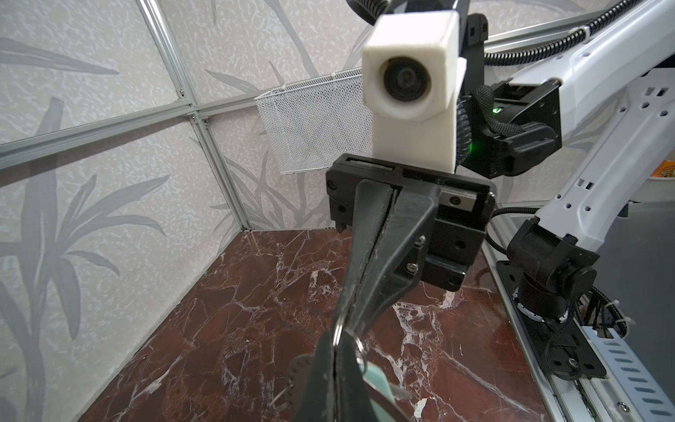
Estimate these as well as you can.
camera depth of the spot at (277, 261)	639 mm.
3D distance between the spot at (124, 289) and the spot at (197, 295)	141 mm.
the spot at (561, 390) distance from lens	308 mm.
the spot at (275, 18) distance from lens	548 mm.
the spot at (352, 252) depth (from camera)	119 mm.
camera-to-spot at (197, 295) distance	591 mm.
